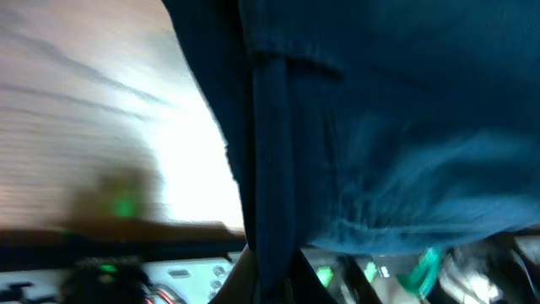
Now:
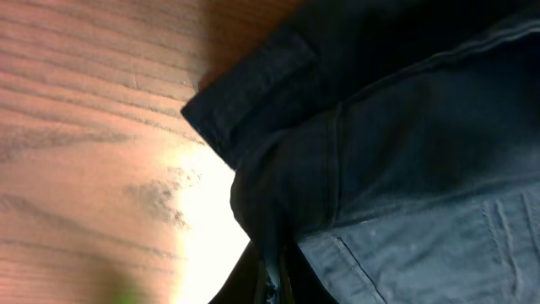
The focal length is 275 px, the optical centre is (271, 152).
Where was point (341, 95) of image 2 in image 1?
out of view
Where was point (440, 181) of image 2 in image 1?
[386, 27]
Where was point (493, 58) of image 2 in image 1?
out of view
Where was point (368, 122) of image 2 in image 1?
out of view
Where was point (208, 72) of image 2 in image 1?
out of view
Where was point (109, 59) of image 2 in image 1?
out of view
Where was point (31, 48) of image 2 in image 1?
out of view
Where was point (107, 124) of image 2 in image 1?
out of view
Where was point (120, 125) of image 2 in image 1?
out of view
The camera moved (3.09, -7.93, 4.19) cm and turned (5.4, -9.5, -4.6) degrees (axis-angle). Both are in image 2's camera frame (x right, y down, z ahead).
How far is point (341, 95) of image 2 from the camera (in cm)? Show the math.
Match in image 1: out of view, so can't triangulate
Estimated depth ≈ 12.8 cm
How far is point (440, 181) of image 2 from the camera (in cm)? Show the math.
Match in image 1: (386, 27)
Lens distortion: small
With the camera's turn undone = (386, 27) rotated by (-5.4, 9.5, 4.6) degrees = (448, 59)
Shift in y = 59 - 181 = -122 px
Pixels from centre = 59 - 152 = -93 px
Depth = (focal length * move down - pixels from centre * move ahead) / shift = (275 * (-7.93) - (-93) * 4.19) / (-122) = (-2180.75 - (-389.67)) / (-122) = -1791.08 / (-122) = 14.7 cm
